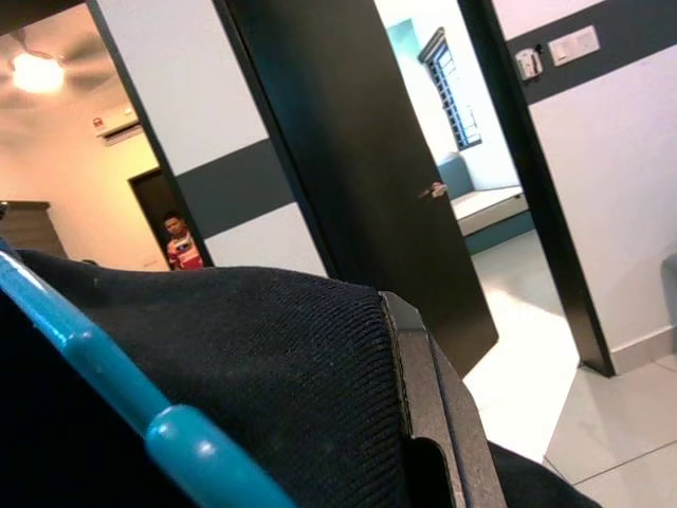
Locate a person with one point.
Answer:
[182, 243]

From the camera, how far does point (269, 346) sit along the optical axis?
85mm

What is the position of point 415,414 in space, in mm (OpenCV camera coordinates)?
(12, 27, 70)

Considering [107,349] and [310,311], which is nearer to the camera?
[107,349]

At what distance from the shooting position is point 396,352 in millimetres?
79

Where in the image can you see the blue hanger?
(107, 370)

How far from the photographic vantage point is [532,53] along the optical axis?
1.36m

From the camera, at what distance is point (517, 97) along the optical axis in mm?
1369

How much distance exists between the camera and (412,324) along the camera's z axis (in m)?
0.09

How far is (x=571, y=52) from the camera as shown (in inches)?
53.96

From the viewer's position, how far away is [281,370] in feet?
0.26

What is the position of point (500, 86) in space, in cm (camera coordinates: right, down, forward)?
(52.7, -53.0, 139.6)

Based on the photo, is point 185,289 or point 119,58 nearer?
point 185,289

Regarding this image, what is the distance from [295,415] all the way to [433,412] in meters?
0.02

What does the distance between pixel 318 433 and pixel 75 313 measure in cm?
4.3

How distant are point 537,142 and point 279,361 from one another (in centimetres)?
150.5

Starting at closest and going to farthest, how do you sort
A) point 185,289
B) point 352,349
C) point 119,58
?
point 352,349, point 185,289, point 119,58

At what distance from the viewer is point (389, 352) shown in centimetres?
7.9
